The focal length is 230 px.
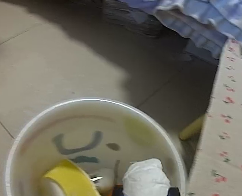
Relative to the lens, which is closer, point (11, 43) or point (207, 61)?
point (11, 43)

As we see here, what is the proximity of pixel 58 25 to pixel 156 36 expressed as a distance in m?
0.42

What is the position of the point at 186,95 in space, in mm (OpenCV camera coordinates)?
(223, -14, 754)

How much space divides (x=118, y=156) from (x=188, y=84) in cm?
54.1

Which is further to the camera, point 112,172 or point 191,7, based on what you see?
point 191,7

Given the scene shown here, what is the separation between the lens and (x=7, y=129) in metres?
0.56

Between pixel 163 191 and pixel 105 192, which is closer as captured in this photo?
pixel 163 191

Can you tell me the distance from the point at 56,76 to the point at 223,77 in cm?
52.8

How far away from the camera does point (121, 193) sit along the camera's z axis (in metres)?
0.11

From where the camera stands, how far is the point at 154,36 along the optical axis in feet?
3.10

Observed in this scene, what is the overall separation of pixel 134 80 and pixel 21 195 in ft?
1.93

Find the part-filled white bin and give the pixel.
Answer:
(96, 176)

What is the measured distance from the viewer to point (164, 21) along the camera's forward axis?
0.57 meters

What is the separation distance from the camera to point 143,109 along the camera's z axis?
676mm

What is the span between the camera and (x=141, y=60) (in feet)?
2.74

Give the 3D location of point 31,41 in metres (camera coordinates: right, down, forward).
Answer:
(-0.354, -0.233, 0.823)

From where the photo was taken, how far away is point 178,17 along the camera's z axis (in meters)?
0.54

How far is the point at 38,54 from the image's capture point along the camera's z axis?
0.77m
